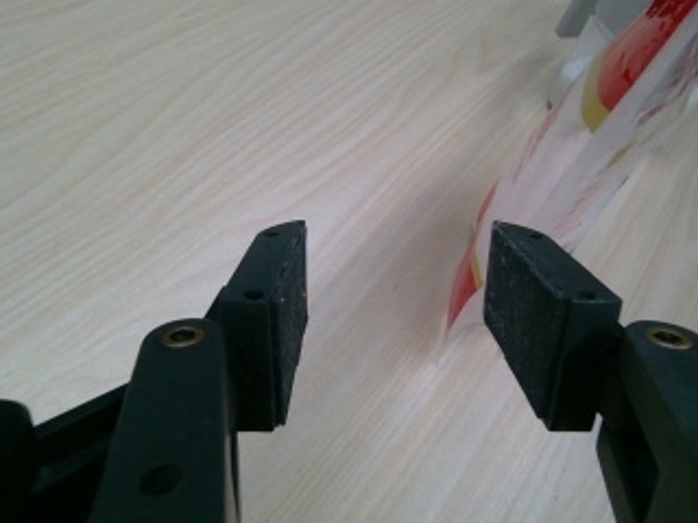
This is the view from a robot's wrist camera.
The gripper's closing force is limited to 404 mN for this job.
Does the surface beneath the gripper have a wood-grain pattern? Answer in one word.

Yes

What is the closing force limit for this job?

404 mN

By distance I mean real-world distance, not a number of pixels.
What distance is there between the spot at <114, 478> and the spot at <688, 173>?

~37.2 cm

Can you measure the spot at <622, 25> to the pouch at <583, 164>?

~16.3 cm

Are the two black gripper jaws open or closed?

The jaws are open, with a gap between them.

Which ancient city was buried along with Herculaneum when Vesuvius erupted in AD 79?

Pompeii

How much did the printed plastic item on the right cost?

The photo can't tell us what it cost.

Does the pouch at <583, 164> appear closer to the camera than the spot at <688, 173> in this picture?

yes

